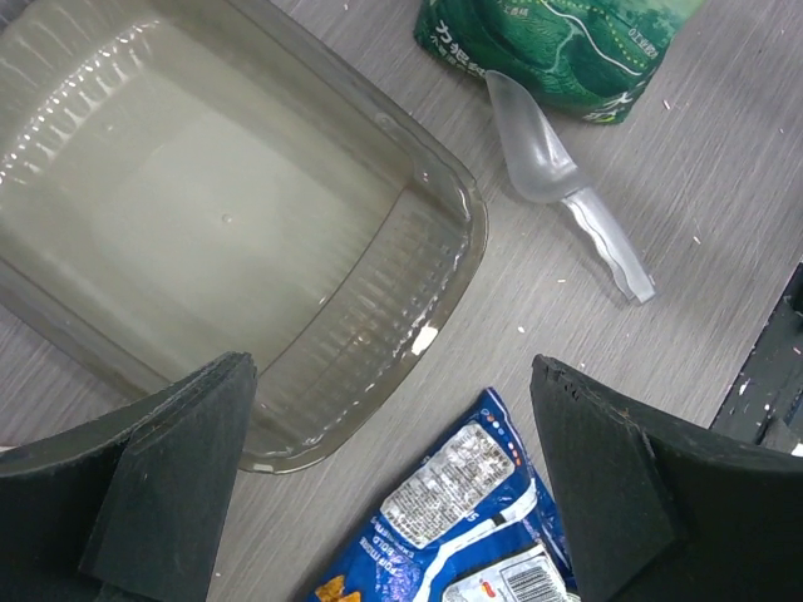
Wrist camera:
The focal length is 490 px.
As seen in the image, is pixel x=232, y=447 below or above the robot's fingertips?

In the image, pixel x=232, y=447 is below the robot's fingertips.

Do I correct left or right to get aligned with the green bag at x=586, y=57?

The green bag at x=586, y=57? right.

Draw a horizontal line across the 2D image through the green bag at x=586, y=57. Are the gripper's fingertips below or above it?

The gripper's fingertips appear below the green bag at x=586, y=57 in the 2D image.

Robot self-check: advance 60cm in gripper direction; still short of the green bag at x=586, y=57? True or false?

False.

